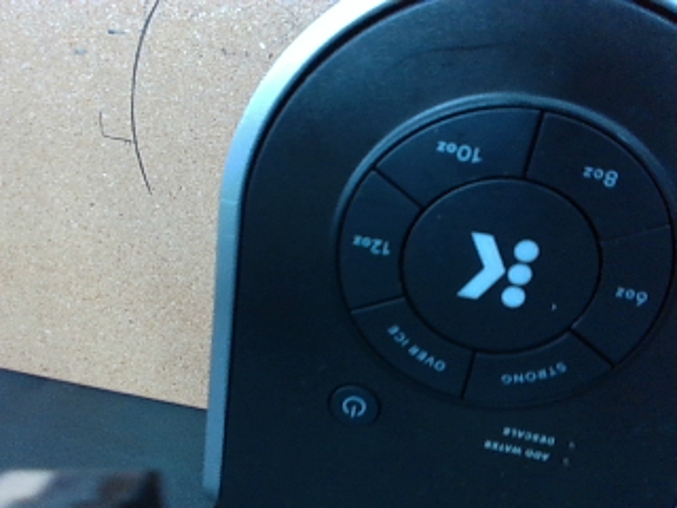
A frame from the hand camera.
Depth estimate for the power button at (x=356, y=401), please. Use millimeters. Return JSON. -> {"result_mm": 152}
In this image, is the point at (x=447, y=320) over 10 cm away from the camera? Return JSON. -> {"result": true}
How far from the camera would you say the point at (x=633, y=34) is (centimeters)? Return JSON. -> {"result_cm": 11.1}
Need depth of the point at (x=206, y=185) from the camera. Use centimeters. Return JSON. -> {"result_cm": 47.7}
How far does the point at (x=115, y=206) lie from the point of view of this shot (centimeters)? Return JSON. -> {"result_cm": 49.6}
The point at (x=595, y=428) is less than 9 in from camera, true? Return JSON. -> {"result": true}
